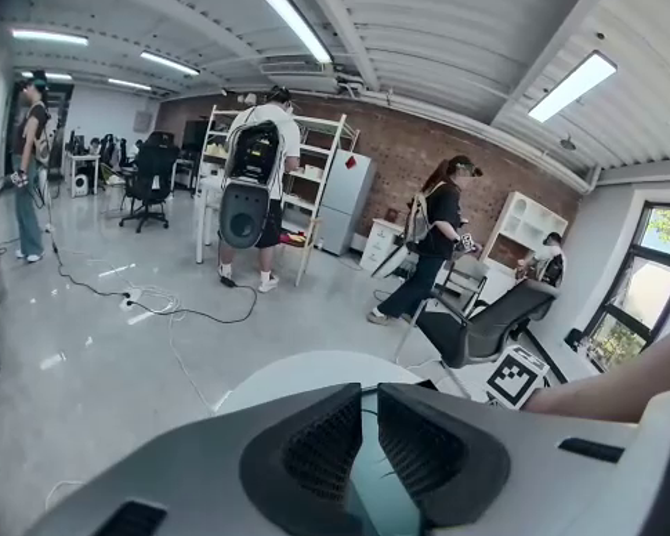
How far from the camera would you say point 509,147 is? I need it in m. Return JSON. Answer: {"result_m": 2.047}
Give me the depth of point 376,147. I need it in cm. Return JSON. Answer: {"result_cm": 295.0}
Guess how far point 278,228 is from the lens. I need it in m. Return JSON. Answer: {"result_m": 1.663}
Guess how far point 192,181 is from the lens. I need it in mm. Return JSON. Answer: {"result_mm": 4231}
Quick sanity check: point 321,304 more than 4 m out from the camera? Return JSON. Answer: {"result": false}
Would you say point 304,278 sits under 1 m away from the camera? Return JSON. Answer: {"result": false}
